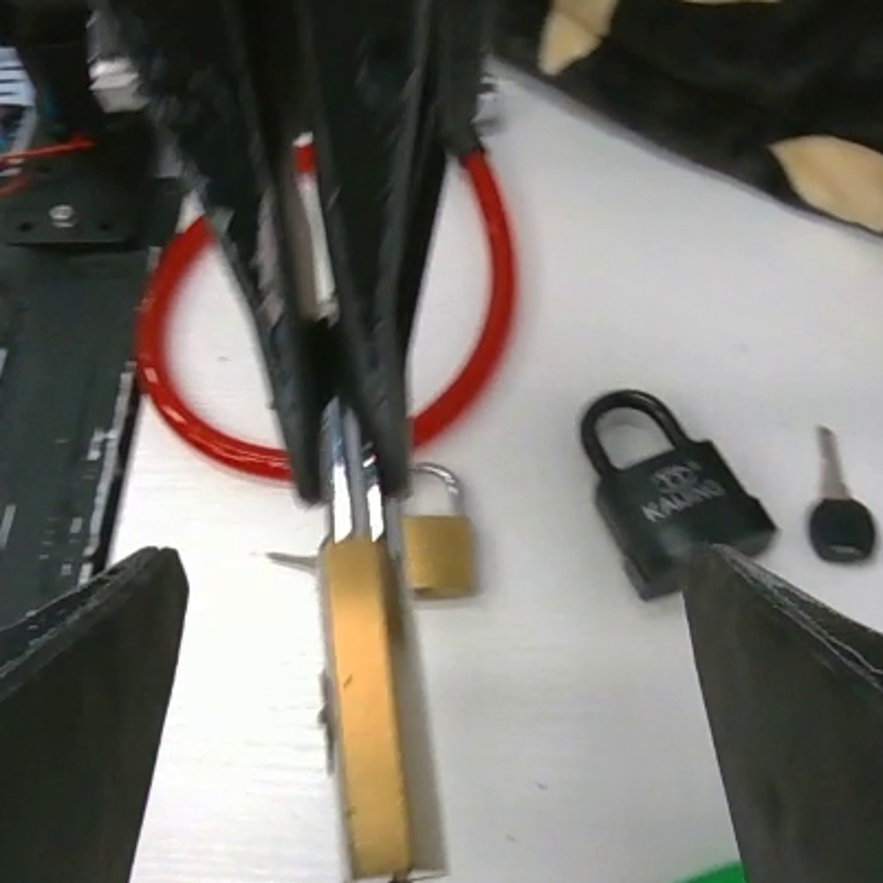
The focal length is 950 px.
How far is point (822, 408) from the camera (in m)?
0.412
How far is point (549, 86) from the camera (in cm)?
51.7
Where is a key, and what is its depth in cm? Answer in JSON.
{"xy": [842, 525], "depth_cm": 37.7}
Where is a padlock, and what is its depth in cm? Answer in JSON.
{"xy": [672, 503], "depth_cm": 36.2}
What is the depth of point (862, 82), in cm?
40.6
